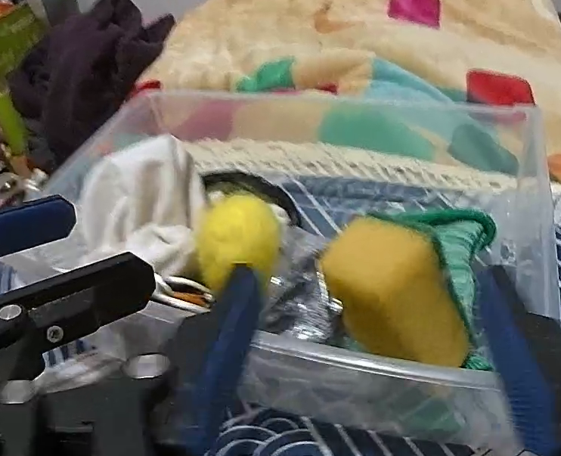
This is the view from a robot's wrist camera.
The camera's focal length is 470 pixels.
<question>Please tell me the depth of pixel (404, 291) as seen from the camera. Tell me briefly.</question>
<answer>From the lens, pixel (404, 291) is about 0.137 m away.</answer>
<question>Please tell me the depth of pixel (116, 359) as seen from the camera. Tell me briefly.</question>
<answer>From the lens, pixel (116, 359) is about 0.240 m away.</answer>
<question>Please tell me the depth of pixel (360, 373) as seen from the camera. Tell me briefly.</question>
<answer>From the lens, pixel (360, 373) is about 0.140 m away.</answer>
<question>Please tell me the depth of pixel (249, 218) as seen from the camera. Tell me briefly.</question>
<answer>From the lens, pixel (249, 218) is about 0.198 m away.</answer>
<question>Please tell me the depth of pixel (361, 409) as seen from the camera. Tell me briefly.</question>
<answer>From the lens, pixel (361, 409) is about 0.169 m away.</answer>
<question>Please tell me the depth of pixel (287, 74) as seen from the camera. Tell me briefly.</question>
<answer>From the lens, pixel (287, 74) is about 0.566 m away.</answer>
